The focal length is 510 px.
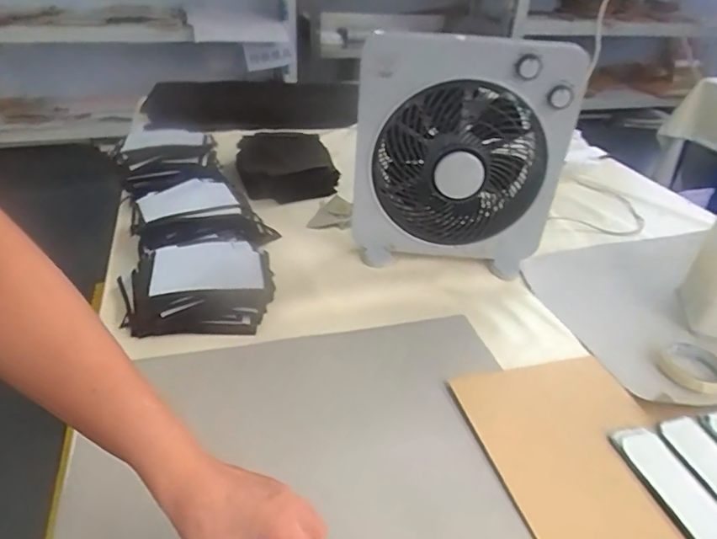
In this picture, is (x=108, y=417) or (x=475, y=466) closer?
(x=108, y=417)

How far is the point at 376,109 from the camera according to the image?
76.9 centimetres

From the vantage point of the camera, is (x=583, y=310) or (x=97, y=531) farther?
(x=583, y=310)

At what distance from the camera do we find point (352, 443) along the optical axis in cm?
63.2

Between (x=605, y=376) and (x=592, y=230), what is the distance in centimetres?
38.4

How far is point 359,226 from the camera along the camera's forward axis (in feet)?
2.970

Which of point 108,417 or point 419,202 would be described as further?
point 419,202

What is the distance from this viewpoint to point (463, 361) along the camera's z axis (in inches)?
27.82

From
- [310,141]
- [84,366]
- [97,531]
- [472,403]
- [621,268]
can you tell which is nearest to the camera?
[84,366]

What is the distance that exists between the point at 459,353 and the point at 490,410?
0.332 feet

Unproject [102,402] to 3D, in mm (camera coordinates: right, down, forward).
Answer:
(-175, 91, 347)

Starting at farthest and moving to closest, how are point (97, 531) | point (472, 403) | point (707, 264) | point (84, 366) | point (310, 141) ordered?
1. point (310, 141)
2. point (707, 264)
3. point (472, 403)
4. point (97, 531)
5. point (84, 366)

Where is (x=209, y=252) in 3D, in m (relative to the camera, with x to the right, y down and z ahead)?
(-0.229, -0.027, 0.785)

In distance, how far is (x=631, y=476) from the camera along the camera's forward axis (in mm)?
564

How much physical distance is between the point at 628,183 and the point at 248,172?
831mm

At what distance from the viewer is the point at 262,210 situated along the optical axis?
100.2 centimetres

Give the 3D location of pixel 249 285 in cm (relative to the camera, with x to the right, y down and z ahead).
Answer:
(-15.9, 2.4, 74.1)

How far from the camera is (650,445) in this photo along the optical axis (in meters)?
0.591

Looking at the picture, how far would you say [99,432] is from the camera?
0.353m

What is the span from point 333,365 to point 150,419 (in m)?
0.375

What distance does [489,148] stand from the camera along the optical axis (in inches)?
30.54

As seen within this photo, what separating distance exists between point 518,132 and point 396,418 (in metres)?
0.434

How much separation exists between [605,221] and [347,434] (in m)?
0.699
